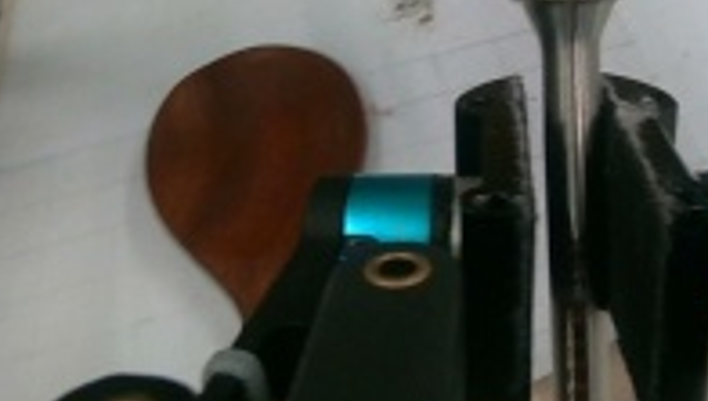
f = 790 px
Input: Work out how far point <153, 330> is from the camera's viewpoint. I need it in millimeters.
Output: 251 mm
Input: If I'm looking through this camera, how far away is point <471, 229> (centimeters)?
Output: 7.5 cm
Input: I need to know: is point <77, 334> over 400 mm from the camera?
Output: no
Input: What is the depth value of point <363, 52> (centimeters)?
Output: 30.2 cm
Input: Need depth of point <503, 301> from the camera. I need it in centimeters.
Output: 7.7 cm
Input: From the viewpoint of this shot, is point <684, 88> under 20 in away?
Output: yes
